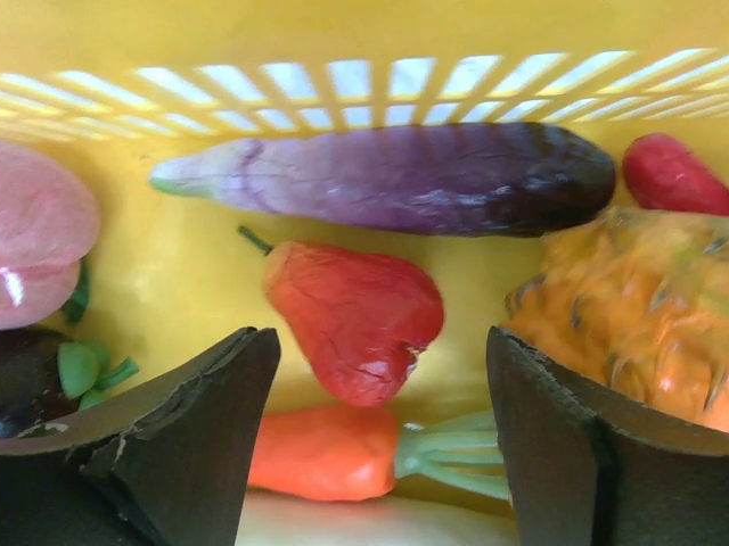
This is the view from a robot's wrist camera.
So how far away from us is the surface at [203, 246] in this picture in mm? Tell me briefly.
230 mm.
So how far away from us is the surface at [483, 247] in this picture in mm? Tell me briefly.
216 mm.
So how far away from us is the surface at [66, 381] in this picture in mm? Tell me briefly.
203 mm.
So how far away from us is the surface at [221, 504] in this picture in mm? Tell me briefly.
108 mm.
